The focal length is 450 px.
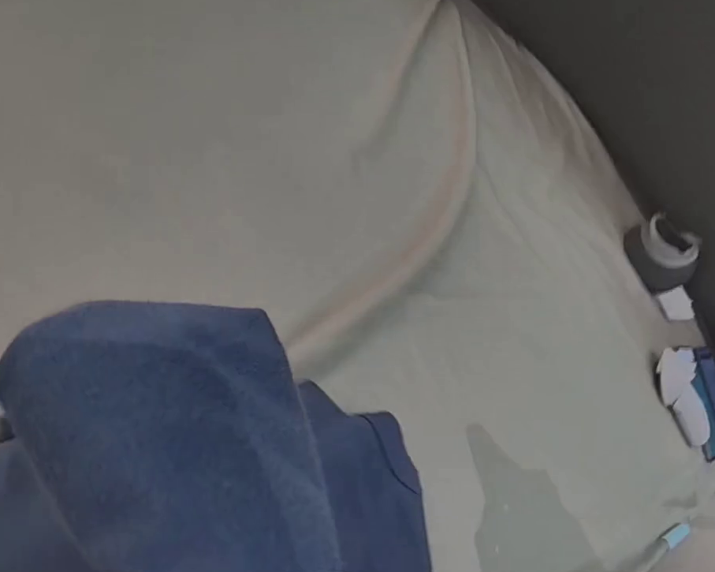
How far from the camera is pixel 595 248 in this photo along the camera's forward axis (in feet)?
1.635

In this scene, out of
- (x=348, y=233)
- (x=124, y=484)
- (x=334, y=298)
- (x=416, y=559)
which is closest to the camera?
(x=124, y=484)

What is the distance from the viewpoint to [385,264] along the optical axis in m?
0.304

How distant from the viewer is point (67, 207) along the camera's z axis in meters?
0.217

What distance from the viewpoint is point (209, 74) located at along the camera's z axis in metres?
0.338

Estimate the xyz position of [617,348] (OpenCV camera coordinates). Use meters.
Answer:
(0.274, 0.053, 0.423)

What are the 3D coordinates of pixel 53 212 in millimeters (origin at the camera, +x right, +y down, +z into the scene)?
(-166, -48, 211)

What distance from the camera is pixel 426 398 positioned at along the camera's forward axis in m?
0.266

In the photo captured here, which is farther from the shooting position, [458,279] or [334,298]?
[458,279]

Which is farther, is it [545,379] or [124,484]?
[545,379]

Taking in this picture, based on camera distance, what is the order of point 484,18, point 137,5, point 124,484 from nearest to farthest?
point 124,484, point 137,5, point 484,18

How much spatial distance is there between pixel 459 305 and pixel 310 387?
0.143 meters

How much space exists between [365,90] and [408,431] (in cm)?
33.1

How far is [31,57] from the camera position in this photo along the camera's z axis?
0.871ft

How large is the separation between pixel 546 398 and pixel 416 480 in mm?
148

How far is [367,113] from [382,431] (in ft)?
0.961

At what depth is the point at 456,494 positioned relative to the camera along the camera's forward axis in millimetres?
244

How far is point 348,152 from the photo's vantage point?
13.99 inches

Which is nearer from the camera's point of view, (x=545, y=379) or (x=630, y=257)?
(x=545, y=379)

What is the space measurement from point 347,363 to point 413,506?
3.47 inches

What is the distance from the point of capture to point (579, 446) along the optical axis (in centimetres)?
32.1

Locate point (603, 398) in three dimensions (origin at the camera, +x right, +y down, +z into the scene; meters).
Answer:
(0.228, 0.092, 0.368)

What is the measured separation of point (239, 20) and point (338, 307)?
34.1cm
